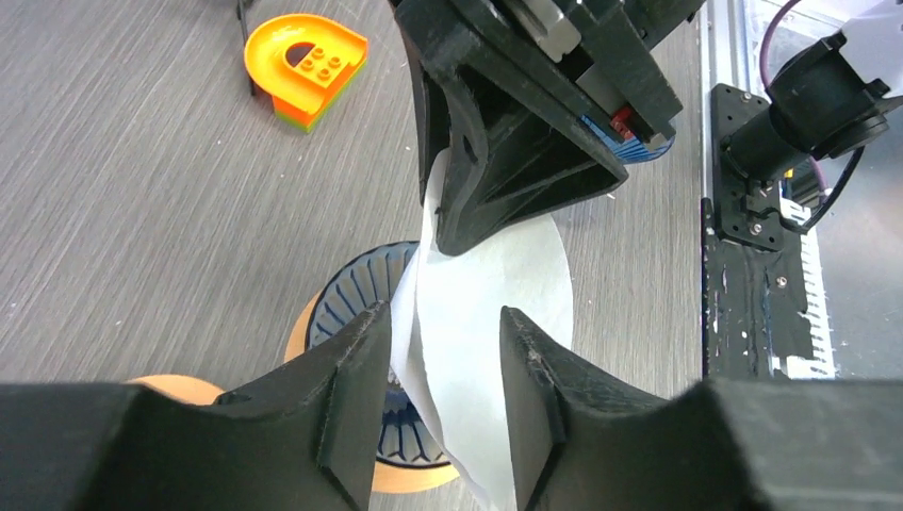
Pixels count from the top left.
Quick check: fingertips to the white paper coffee filter at column 501, row 287, along the approach axis, how far?
Answer:
~1.2in.
my fingertips and the orange toy block at column 306, row 64: how far apart?
Answer:
~12.4in.
lateral delta fingertips to the white paper coffee filter at column 501, row 287
Answer:
0.9in to the right.
